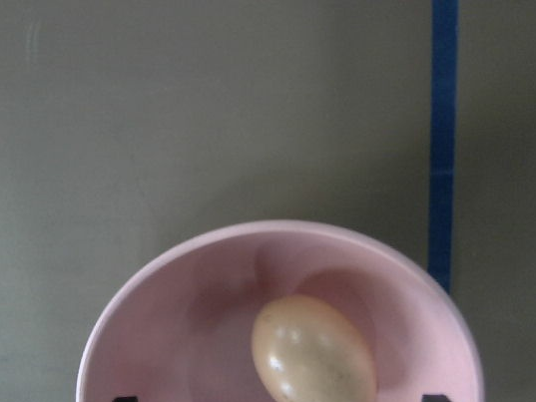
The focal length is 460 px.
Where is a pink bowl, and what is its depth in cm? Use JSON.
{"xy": [169, 343], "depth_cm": 18.8}
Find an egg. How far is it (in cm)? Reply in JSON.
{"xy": [312, 356], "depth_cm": 17.0}
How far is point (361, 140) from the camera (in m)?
0.19
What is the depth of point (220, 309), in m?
0.20
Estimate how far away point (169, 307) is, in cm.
17.6
